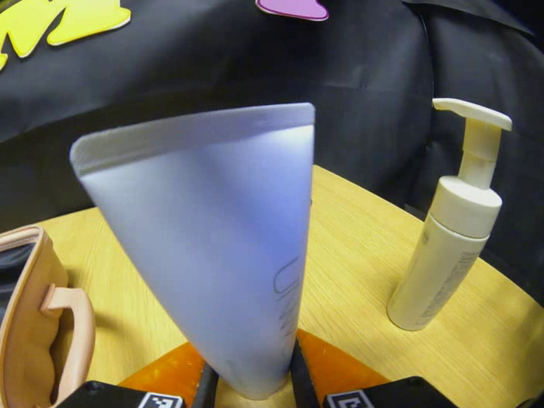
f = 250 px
camera-nearest of the spot at (x=167, y=178) and the spot at (x=231, y=62): spot at (x=167, y=178)
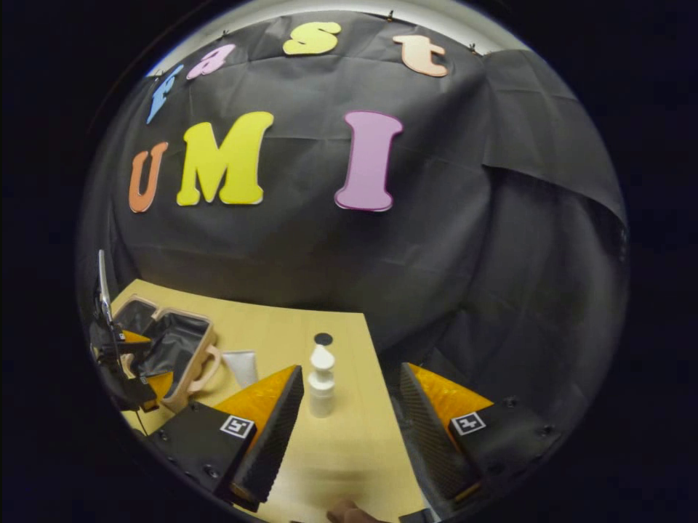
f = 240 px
camera-nearest of the spot at (x=303, y=169) and the spot at (x=496, y=210): spot at (x=303, y=169)
